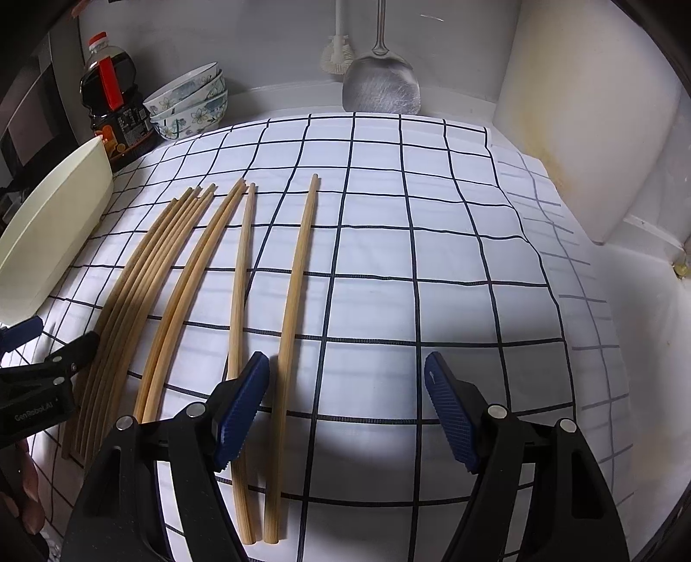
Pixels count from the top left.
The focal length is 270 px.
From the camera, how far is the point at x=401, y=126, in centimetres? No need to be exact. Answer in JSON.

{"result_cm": 23}

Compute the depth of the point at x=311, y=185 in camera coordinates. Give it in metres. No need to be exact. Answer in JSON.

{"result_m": 0.19}

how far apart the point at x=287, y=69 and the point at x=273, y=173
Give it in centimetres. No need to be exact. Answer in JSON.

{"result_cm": 23}

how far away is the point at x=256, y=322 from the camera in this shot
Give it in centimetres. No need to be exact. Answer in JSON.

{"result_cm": 13}

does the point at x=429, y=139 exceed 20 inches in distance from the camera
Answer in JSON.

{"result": false}

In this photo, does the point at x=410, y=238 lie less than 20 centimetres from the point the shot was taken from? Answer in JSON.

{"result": true}

